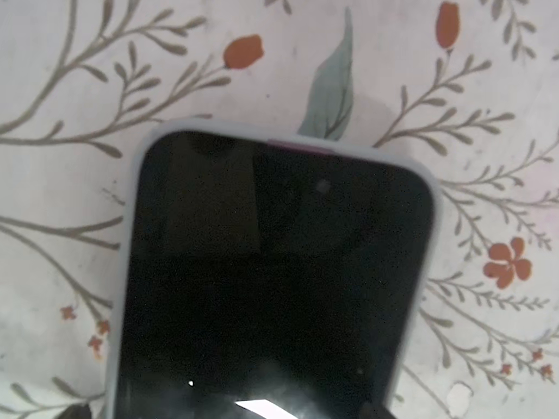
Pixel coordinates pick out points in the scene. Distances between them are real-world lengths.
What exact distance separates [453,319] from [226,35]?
98mm

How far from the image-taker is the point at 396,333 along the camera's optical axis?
0.330ft

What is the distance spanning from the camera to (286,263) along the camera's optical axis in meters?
0.09

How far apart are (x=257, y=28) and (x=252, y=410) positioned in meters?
0.09

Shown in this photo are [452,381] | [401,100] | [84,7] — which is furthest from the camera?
[452,381]

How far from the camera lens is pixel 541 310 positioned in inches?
4.76

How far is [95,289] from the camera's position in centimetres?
9.0

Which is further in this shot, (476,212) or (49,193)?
(476,212)

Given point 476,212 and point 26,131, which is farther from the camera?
point 476,212

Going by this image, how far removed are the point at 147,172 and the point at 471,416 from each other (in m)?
0.12

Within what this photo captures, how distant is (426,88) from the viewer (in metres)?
0.10

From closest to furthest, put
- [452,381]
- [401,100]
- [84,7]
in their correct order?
[84,7], [401,100], [452,381]

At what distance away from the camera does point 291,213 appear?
0.09 m

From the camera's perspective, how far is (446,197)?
0.11 m

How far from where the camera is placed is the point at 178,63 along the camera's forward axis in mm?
84

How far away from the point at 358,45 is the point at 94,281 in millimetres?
86

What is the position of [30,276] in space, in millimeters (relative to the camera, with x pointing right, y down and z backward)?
(-64, 16, -86)

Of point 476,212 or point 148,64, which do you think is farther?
point 476,212

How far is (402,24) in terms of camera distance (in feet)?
0.31

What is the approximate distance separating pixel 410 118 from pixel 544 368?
8.7cm

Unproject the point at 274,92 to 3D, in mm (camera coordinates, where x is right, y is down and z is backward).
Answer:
(-2, -27, -90)

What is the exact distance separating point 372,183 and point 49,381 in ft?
0.32

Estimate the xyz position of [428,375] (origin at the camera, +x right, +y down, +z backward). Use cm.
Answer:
(4.4, 4.7, -11.8)
